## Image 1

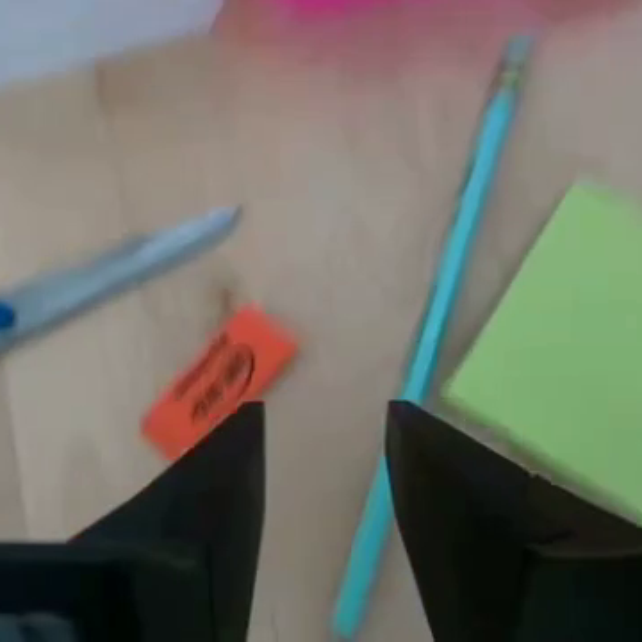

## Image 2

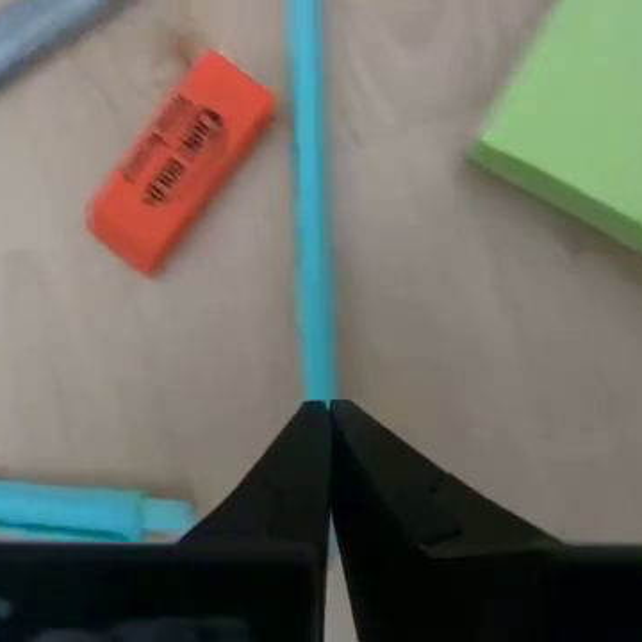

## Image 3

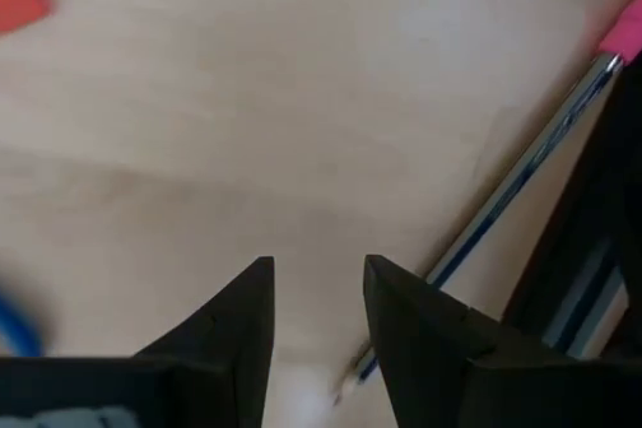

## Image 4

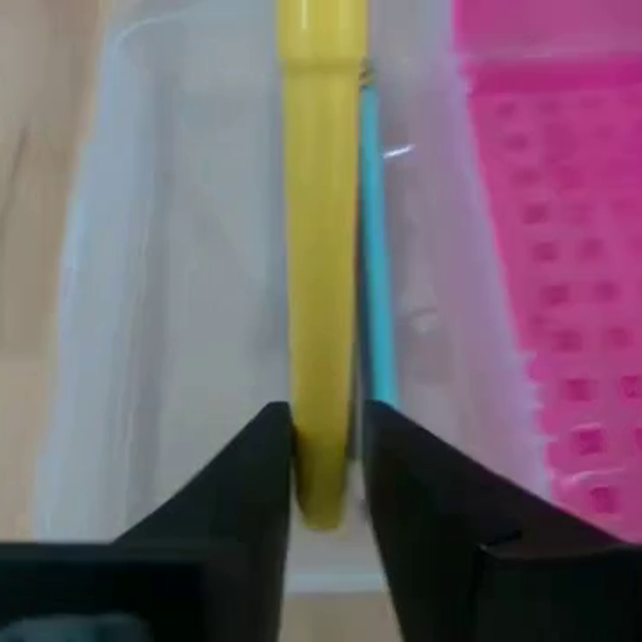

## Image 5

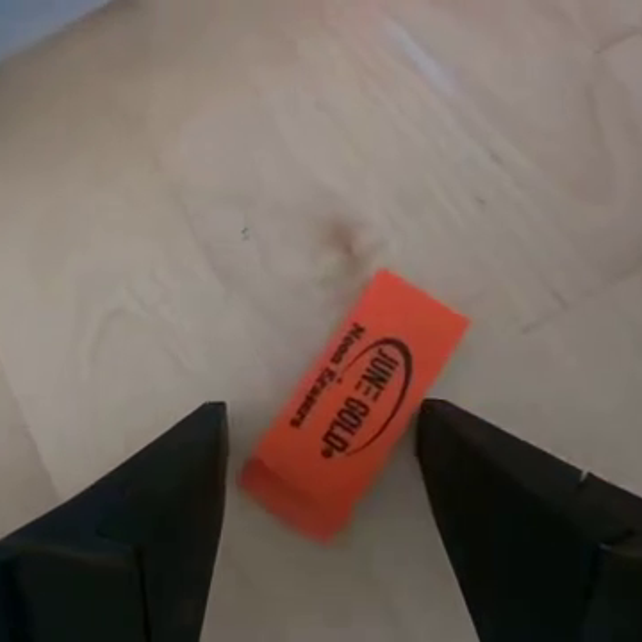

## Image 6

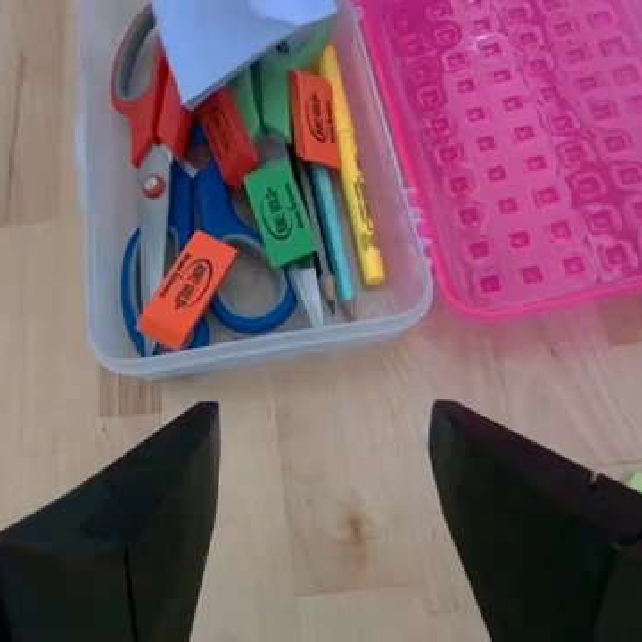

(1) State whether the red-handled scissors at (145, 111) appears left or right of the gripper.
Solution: left
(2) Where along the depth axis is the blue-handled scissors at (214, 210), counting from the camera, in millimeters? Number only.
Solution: 253
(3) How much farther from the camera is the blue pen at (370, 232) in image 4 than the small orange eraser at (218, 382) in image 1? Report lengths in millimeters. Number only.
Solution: 43
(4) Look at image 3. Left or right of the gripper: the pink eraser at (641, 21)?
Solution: right
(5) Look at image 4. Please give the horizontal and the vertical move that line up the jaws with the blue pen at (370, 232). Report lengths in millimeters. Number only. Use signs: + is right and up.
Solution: 25, 14
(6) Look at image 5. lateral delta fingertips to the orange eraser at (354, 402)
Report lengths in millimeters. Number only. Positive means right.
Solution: 5
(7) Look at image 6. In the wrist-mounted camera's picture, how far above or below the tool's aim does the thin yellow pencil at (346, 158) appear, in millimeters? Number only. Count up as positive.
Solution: 34
